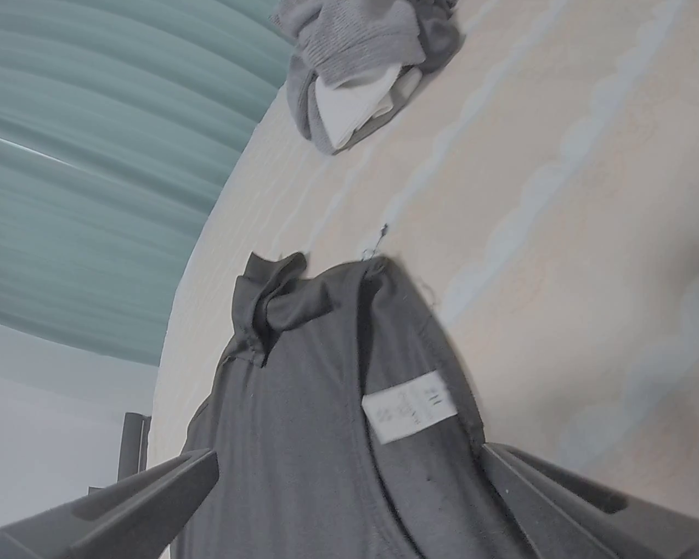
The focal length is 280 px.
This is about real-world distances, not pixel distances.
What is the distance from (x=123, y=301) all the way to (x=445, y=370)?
2.277m

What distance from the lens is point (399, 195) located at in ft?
0.590

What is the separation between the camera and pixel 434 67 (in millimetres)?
195

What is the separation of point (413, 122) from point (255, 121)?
54.04 inches

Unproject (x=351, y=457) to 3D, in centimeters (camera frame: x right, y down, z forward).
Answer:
(0.2, 9.0, 12.8)

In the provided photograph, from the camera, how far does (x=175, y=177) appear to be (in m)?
1.327

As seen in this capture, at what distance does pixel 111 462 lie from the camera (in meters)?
1.549

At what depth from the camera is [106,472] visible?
147.0 cm

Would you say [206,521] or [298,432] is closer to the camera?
[298,432]

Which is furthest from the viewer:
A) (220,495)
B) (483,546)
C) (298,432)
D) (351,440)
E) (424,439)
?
(220,495)

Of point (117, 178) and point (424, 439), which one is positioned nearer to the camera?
point (424, 439)

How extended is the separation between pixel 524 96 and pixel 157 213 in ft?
5.775

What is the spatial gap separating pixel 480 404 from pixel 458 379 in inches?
0.52

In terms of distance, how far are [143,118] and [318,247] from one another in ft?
4.885

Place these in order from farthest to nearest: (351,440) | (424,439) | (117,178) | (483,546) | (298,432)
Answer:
(117,178) → (298,432) → (351,440) → (424,439) → (483,546)

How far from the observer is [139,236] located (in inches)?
57.13

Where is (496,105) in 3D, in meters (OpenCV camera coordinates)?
(0.083, -0.101, 0.140)

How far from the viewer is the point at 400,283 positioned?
0.147m

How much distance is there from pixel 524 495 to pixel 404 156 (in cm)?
19.6

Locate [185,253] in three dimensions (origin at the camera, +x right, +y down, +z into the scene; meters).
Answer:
(-1.021, -0.182, 1.628)

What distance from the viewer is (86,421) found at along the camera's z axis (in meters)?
1.607

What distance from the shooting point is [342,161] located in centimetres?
26.3
